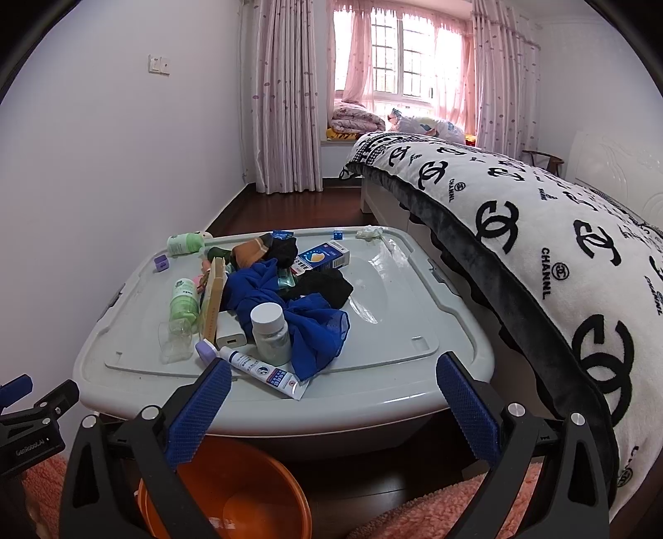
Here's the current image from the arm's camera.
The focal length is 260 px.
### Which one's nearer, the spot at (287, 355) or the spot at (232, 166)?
the spot at (287, 355)

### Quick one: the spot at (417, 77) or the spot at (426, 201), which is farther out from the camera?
the spot at (417, 77)

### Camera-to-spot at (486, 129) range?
roughly 1.769 m

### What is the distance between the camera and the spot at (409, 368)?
roughly 0.286 m

